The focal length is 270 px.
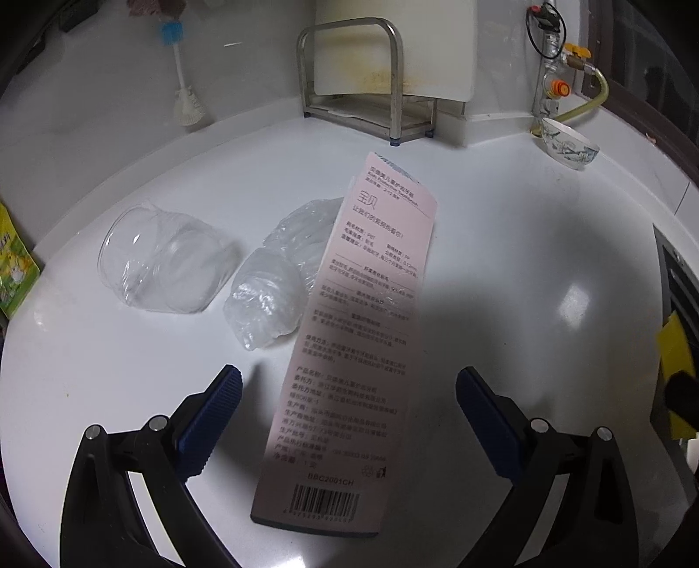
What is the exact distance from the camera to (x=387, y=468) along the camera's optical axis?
3.60 inches

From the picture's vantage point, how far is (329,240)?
0.408 ft

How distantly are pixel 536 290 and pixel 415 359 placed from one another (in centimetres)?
10.5

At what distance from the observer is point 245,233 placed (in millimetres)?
195

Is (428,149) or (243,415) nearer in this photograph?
(243,415)

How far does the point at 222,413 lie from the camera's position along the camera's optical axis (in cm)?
8.8

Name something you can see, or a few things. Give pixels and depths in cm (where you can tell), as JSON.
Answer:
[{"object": "white cutting board", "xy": [437, 51]}, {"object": "bottle brush", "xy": [183, 88]}, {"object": "patterned bowl", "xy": [568, 146]}, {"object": "gas valve", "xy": [558, 88]}, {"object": "long pink toothbrush package", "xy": [349, 341], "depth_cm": 11.0}, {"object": "green-yellow packet", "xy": [13, 261]}]

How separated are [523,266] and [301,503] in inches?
7.77

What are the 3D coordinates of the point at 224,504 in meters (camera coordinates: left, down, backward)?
(0.058, 0.098, -0.085)

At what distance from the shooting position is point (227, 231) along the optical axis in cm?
19.9

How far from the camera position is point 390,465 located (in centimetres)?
9.2

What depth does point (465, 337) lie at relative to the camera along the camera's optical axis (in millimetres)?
135

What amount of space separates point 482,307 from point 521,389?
2.17 inches

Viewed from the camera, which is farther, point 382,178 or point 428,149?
point 428,149

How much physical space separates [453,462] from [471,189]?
231mm

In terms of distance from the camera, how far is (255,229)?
0.20 metres

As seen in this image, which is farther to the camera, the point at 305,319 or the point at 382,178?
the point at 382,178

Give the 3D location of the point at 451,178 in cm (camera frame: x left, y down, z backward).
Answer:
(-10.3, -11.6, -24.0)
